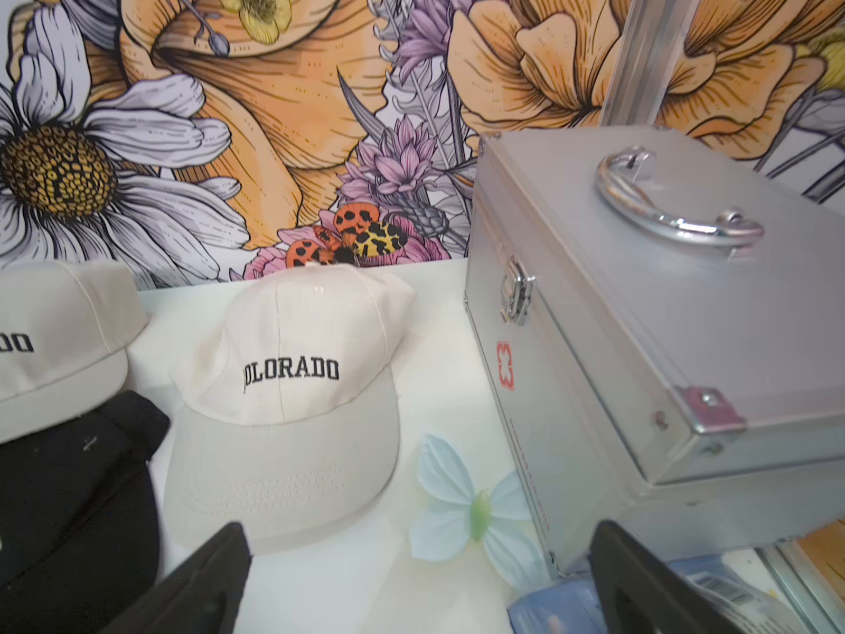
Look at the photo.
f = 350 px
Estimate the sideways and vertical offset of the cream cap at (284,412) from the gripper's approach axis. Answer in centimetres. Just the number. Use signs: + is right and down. [-10.6, 8.7]
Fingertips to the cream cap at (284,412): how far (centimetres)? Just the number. 20.8
